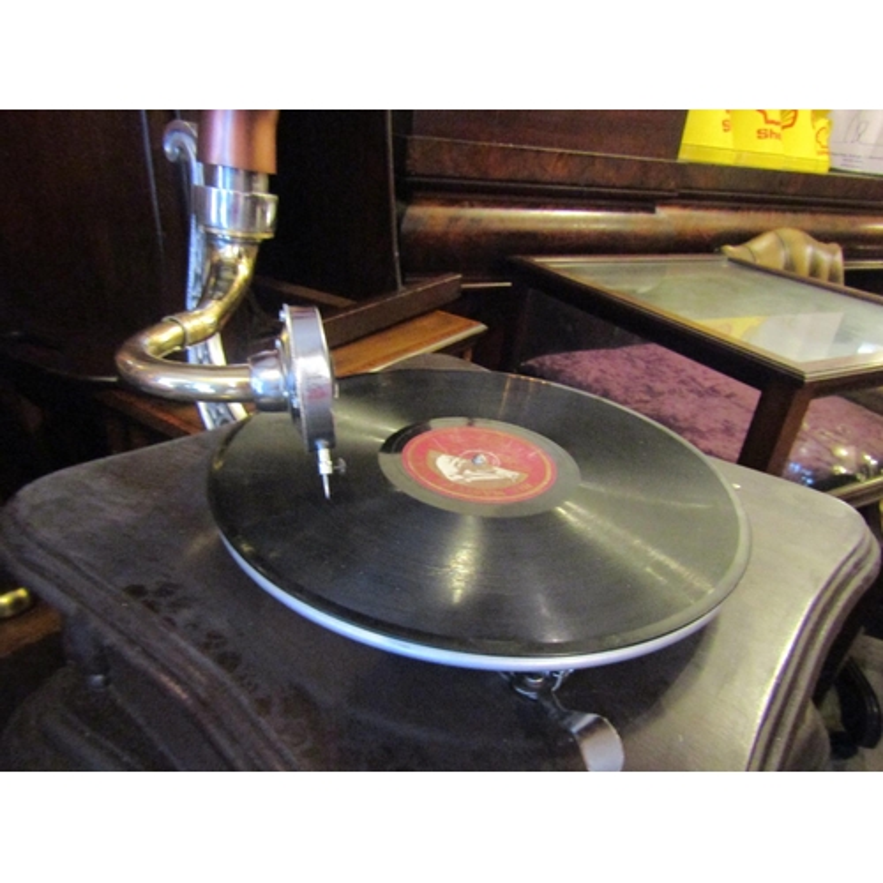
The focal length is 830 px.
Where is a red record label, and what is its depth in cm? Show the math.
Position in the image: (479, 465)
Edge pixels: (401, 454), (555, 475)
Size in the image = √((555 − 401)² + (475 − 454)²) = 155 px
Actual size ≈ 7.7 cm
Depth = focal length × actual size ÷ size in the image = 830 × 7.7 ÷ 155 = 41.2 cm
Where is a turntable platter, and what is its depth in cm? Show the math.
Position in the image: (484, 525)
Edge pixels: (209, 488), (744, 551)
Size in the image = √((744 − 209)² + (551 − 488)²) = 539 px
Actual size ≈ 23.7 cm
Depth = focal length × actual size ÷ size in the image = 830 × 23.7 ÷ 539 = 36.5 cm
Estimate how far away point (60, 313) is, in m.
0.599
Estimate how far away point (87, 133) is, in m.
0.542
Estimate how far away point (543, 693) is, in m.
0.314
